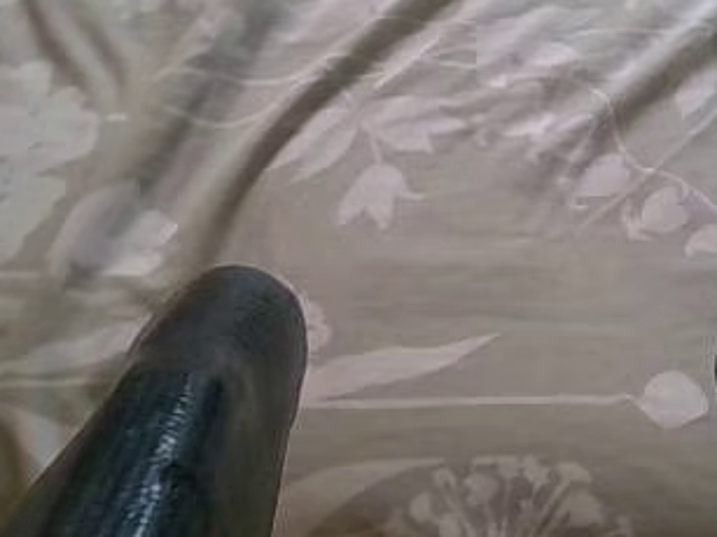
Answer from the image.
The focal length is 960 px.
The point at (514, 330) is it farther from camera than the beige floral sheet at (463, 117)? No
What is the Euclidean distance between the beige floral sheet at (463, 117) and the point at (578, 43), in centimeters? Approx. 6.3 cm
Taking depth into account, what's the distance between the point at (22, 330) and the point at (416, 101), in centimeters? Approx. 17.7 cm
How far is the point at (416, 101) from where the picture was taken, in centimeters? Approx. 39.4 cm
